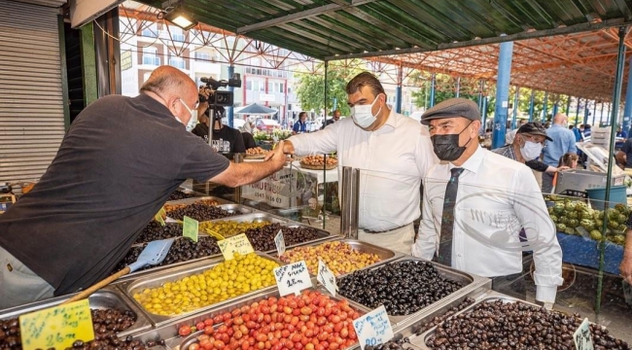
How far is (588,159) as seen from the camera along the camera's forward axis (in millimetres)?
9414

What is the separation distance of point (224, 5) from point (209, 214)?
1.96 m

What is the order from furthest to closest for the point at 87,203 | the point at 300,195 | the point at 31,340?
the point at 300,195
the point at 87,203
the point at 31,340

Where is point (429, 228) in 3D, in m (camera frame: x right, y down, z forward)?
(0.79, 0.37, 2.73)

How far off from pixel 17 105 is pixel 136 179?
2901 millimetres

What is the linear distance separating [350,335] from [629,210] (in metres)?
1.82

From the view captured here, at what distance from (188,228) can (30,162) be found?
2.19m

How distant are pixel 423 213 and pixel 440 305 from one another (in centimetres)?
86

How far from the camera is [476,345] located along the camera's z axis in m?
1.69

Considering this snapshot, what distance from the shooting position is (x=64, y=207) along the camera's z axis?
1889 mm

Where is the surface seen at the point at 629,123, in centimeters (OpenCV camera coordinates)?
(1421, -231, 1788)

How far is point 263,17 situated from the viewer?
3.47m

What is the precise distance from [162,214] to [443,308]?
2.67 m

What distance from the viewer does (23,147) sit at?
3932 mm

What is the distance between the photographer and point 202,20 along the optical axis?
3.64 m

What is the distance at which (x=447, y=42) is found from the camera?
3.40m

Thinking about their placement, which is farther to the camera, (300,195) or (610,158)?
(300,195)

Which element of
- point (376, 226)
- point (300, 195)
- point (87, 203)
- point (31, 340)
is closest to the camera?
point (31, 340)

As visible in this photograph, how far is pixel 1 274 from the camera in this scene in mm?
1958

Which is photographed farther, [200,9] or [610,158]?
[200,9]

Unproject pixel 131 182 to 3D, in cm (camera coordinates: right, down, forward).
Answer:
(-89, 4, 191)

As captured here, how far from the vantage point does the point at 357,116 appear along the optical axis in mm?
3178
